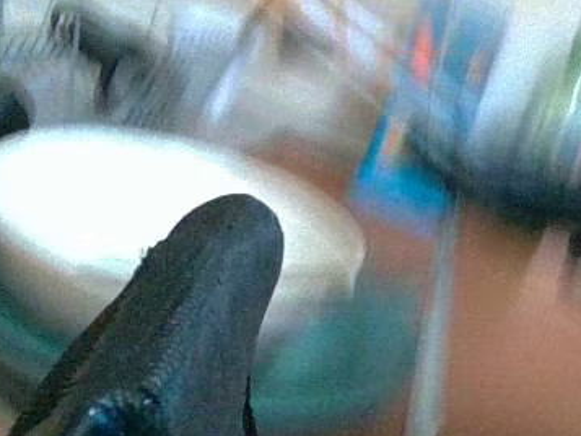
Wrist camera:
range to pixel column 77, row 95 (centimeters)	59.6
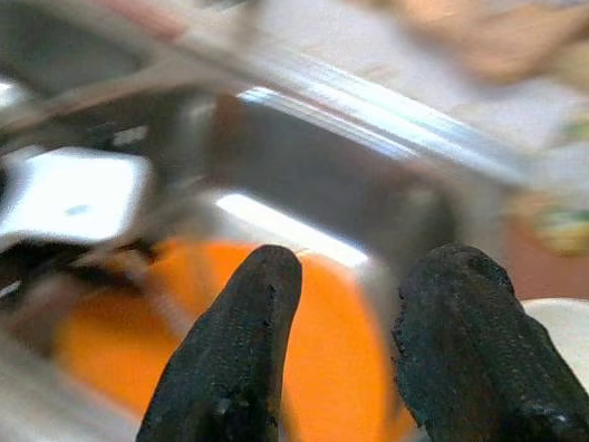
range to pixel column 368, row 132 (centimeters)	50.4
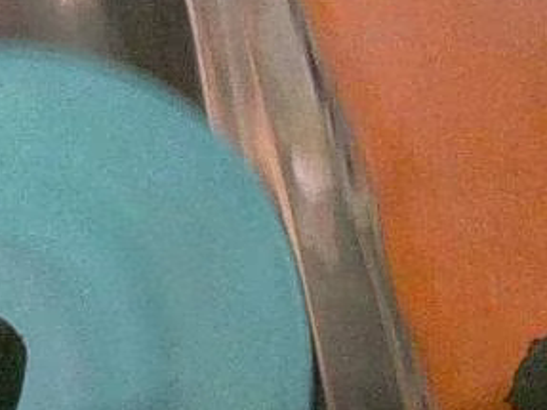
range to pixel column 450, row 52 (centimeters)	23.2
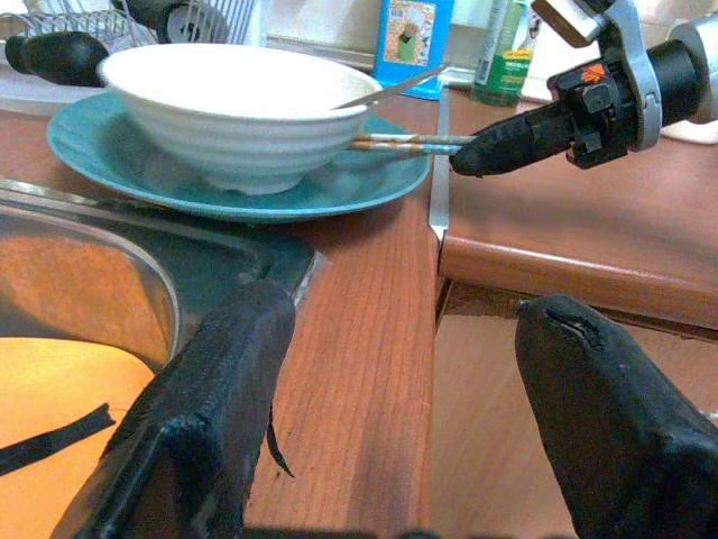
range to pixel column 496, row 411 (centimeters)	43.5
